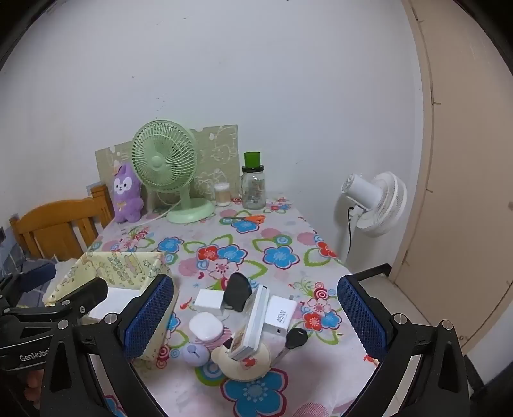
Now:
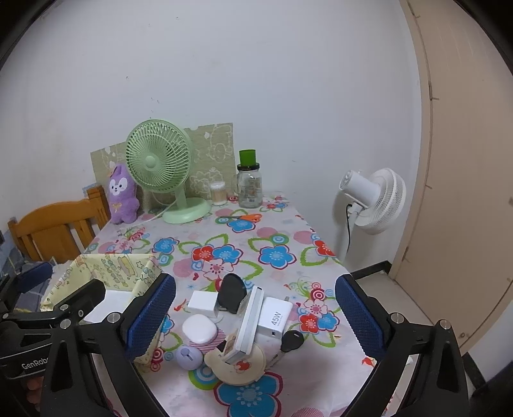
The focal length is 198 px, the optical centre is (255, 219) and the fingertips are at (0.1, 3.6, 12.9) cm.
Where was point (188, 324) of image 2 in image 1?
[194, 322]
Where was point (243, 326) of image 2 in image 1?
[250, 323]
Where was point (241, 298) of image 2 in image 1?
[247, 296]
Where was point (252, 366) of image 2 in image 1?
[258, 362]
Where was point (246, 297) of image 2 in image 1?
[251, 296]
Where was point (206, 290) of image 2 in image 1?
[212, 289]
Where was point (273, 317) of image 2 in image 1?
[278, 314]
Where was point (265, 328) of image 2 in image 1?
[271, 326]
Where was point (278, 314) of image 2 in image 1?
[283, 312]
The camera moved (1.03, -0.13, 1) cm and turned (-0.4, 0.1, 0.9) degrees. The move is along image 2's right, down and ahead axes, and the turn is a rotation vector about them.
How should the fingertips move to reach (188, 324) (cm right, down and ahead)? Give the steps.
Match in image 1: (194, 322)
Lens distortion: too large to triangulate
Depth ≈ 26.0 cm
Right of the camera ≈ -10.2 cm
Down from the camera ≈ 16.0 cm
From the fingertips = (right, down, depth) - fingertips = (-10.2, 16.0, 26.0) - (0.1, 3.6, 12.9) = (-10.3, 12.4, 13.1) cm
Would the fingertips close on that exact spot? no
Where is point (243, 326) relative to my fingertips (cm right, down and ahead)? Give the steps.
Match in image 1: (250, 323)
Lens distortion: too large to triangulate
Depth ≈ 22.1 cm
Right of the camera ≈ -1.4 cm
Down from the camera ≈ 13.3 cm
From the fingertips = (right, down, depth) - fingertips = (-1.4, 13.3, 22.1) - (0.1, 3.6, 12.9) = (-1.5, 9.7, 9.2) cm
Would the fingertips close on that exact spot? no
